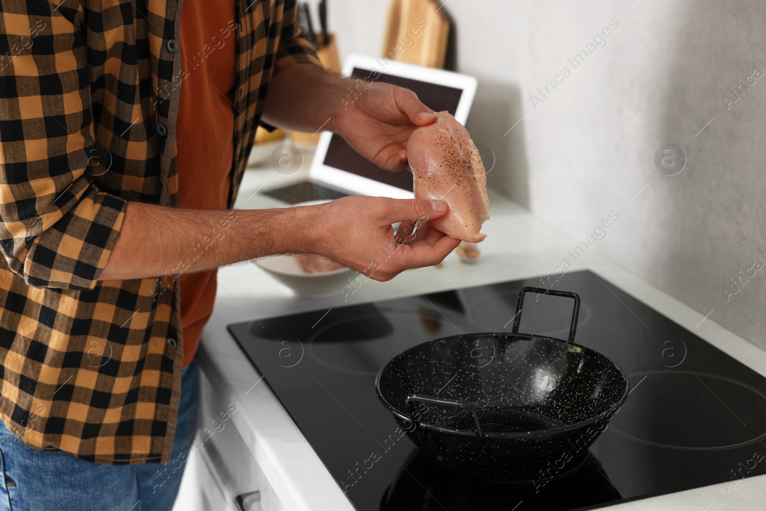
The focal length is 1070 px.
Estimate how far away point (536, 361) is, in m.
1.17
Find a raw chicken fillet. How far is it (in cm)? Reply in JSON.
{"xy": [450, 176], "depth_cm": 114.1}
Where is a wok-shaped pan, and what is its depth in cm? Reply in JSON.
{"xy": [504, 400], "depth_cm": 115.5}
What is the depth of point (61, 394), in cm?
113.5
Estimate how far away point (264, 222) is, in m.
1.08
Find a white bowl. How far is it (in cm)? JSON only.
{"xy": [304, 279], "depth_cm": 136.8}
